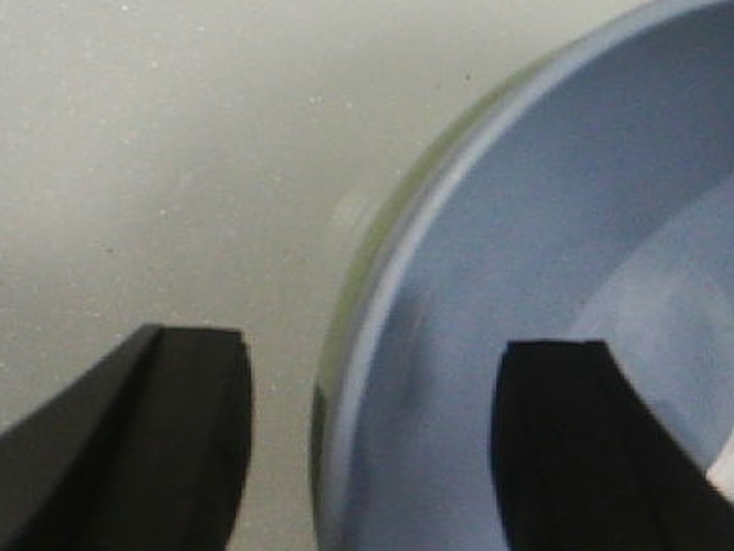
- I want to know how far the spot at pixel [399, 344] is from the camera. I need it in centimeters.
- around 14.8 cm
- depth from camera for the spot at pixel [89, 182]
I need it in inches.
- around 7.4 in
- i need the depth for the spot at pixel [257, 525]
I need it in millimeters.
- around 197 mm
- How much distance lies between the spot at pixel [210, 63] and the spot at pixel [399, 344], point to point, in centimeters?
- around 7.8 cm
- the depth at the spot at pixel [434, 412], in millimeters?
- around 154 mm
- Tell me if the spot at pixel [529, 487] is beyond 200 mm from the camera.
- no
